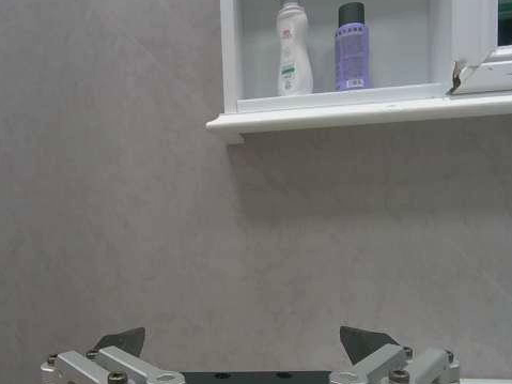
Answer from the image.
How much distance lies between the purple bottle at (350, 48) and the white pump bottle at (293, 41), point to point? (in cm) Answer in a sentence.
From the purple bottle at (350, 48) to the white pump bottle at (293, 41) it is 7.5 cm.
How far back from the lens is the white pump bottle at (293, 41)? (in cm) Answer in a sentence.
From where the picture was taken, the white pump bottle at (293, 41) is about 55.8 cm away.
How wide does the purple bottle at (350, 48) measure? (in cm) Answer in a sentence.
The true width of the purple bottle at (350, 48) is 4.3 cm.
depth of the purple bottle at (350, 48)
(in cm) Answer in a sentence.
From where the picture was taken, the purple bottle at (350, 48) is about 55.3 cm away.
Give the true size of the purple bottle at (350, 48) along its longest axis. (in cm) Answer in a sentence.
Tip to tip, the purple bottle at (350, 48) measures about 11.6 cm.
